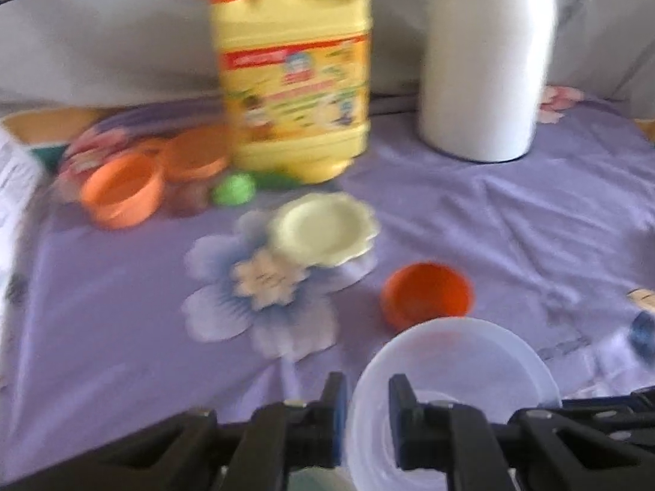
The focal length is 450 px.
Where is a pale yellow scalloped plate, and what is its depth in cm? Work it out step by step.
Location: (323, 228)
Opposite edges: (266, 230), (379, 230)
Apparent size = 379 - 266 = 113 px
Real size ~ 10.7 cm
Depth = focal length * real size / apparent size = 450 * 10.7 / 113 = 42.6 cm
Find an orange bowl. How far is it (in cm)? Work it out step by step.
Location: (426, 295)
Opposite edges: (380, 304), (470, 281)
Apparent size = sqrt((470 - 380)**2 + (304 - 281)**2) = 93 px
Real size ~ 7.2 cm
Depth = focal length * real size / apparent size = 450 * 7.2 / 93 = 34.8 cm
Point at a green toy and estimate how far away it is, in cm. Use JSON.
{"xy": [234, 190], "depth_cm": 43.1}
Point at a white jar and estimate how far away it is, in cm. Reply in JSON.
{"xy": [485, 59], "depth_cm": 41.5}
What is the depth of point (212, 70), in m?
0.47
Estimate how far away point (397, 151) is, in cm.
51.1
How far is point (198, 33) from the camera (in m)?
0.45
